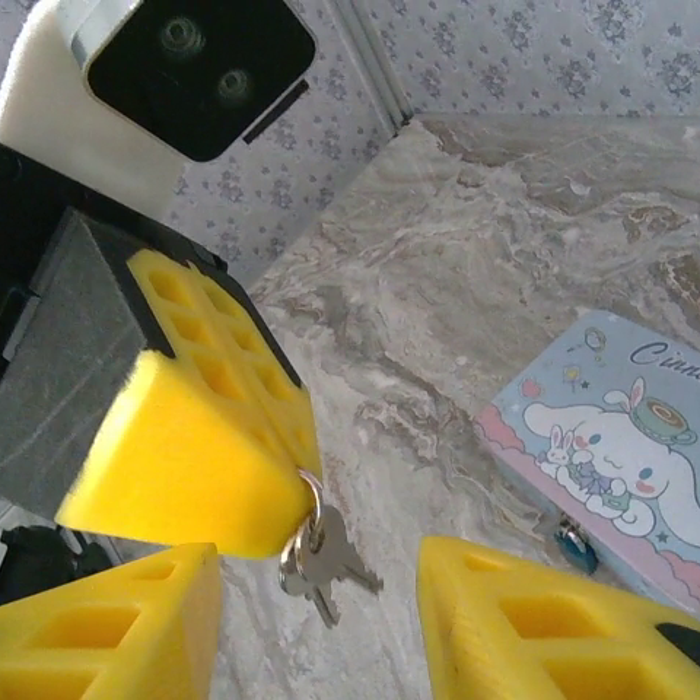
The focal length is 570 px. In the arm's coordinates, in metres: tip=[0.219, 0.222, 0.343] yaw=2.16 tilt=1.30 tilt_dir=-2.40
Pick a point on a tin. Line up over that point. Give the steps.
Tin: pixel (655, 454)
Going straight down, the gripper lands at: (333, 578)
Offset right in the picture ≈ 0.087 m
Offset up in the picture ≈ 0.150 m
Picture right, in the arm's axes = (cos(yaw), sin(yaw)) = (cos(2.16), sin(2.16)) = (-0.556, 0.831)
Picture up, in the arm's axes = (-sin(yaw), cos(yaw)) = (-0.831, -0.556)
Move = offset right × picture right + offset up × picture up = 0.087 × (-0.556, 0.831) + 0.150 × (-0.831, -0.556) = (-0.173, -0.011) m
Goal = tip + move = (0.219, 0.222) + (-0.173, -0.011) = (0.046, 0.211) m
Distance to move = √((-0.173)² + (-0.011)²) = 0.173 m
Lined up before moving (within 0.02 m)? 0.173 ≥ 0.02, so no
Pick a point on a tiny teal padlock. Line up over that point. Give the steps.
Tiny teal padlock: pixel (575, 547)
Going straight down, the gripper lands at: (333, 578)
Offset right in the picture ≈ 0.026 m
Offset up in the picture ≈ 0.128 m
Picture right, in the arm's axes = (cos(yaw), sin(yaw)) = (cos(2.16), sin(2.16)) = (-0.556, 0.831)
Picture up, in the arm's axes = (-sin(yaw), cos(yaw)) = (-0.831, -0.556)
Move = offset right × picture right + offset up × picture up = 0.026 × (-0.556, 0.831) + 0.128 × (-0.831, -0.556) = (-0.121, -0.050) m
Goal = tip + move = (0.219, 0.222) + (-0.121, -0.050) = (0.098, 0.172) m
Distance to move = √((-0.121)² + (-0.050)²) = 0.131 m
Lined up before moving (within 0.02 m)? 0.131 ≥ 0.02, so no
